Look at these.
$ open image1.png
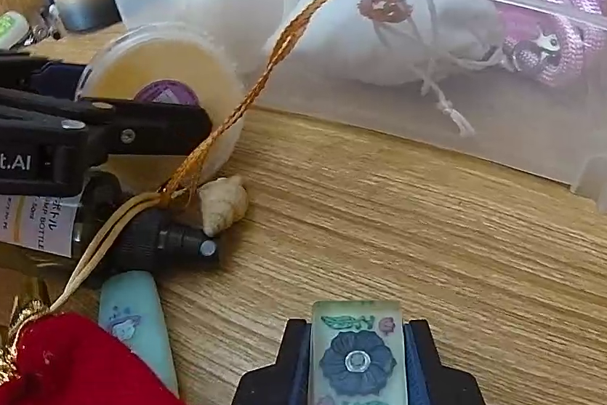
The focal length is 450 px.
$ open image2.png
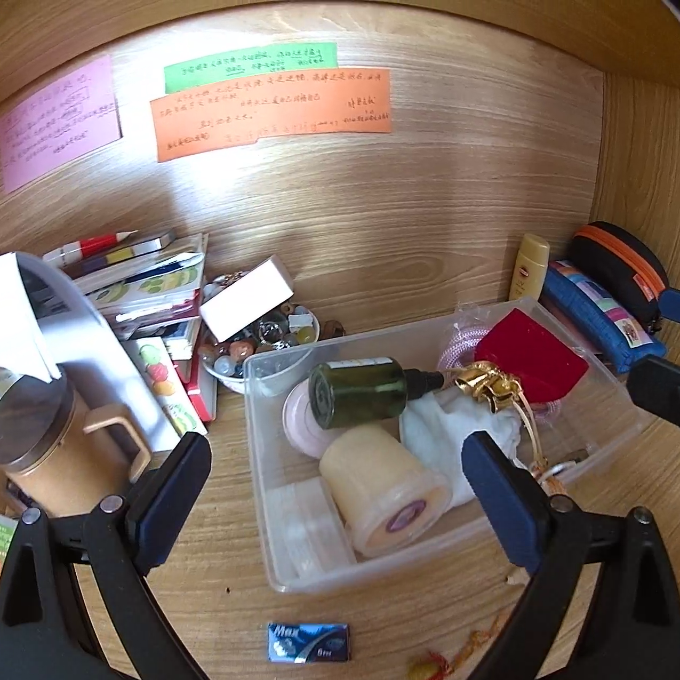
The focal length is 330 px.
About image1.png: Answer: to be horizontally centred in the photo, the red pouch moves right.
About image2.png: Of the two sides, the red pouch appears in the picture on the right.
